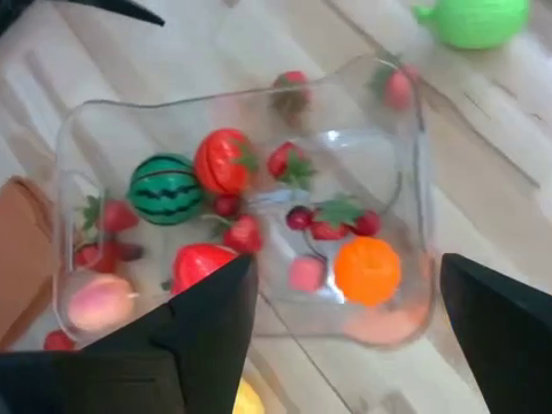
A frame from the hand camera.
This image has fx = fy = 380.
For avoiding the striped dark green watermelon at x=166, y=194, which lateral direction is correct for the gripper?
Right.

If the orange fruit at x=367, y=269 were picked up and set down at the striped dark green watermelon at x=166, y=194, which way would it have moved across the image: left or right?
Left.

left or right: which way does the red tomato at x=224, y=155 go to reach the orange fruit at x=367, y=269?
Right.

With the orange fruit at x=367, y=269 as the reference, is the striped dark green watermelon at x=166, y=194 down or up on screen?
Up.

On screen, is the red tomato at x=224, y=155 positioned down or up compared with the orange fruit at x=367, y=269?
Up.

